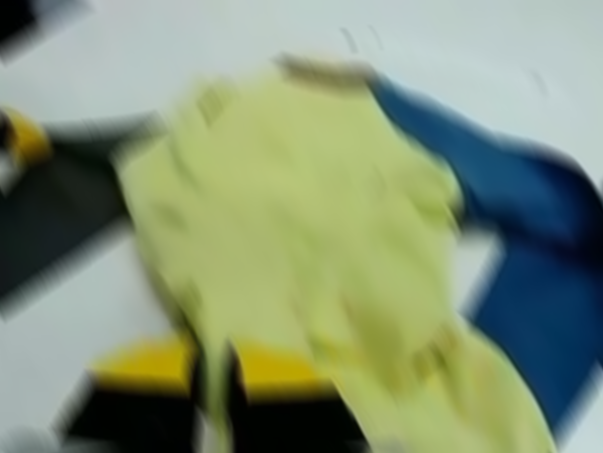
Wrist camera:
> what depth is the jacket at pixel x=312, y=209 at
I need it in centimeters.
27.1cm
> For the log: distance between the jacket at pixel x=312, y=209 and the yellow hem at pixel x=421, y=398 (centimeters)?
13.6cm
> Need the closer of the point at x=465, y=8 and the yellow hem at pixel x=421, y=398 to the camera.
the yellow hem at pixel x=421, y=398
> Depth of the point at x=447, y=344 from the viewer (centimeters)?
20.6cm
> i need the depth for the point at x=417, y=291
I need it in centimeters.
22.1cm
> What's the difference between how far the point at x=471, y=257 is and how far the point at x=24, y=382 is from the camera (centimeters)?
6.8cm
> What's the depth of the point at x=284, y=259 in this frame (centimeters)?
24.6cm
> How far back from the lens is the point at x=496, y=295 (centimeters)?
24.1cm
